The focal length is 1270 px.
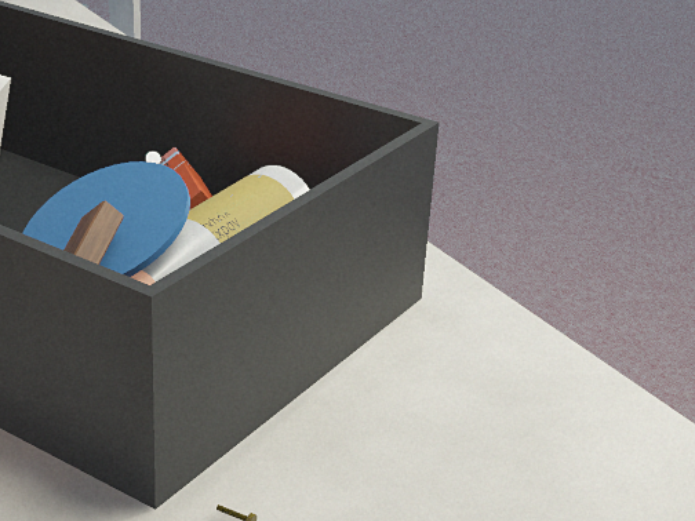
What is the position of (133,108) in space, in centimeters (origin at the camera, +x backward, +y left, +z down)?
(-87.4, 14.9, -10.6)

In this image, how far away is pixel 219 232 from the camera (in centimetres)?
67.8

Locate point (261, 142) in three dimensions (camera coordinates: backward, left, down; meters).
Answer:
(-0.823, 0.056, -0.077)

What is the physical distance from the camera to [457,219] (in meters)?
2.97

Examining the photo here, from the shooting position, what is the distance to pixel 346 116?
77.8 cm

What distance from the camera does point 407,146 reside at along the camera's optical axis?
727 millimetres

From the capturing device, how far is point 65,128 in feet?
3.02

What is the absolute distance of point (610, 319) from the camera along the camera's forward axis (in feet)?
8.58

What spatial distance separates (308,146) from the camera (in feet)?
2.63

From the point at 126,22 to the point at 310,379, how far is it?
1841 mm

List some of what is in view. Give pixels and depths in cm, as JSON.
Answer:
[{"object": "block", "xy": [95, 232], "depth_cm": 63.9}]

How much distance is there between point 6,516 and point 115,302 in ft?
0.40

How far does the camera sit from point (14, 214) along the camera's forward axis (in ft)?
2.87
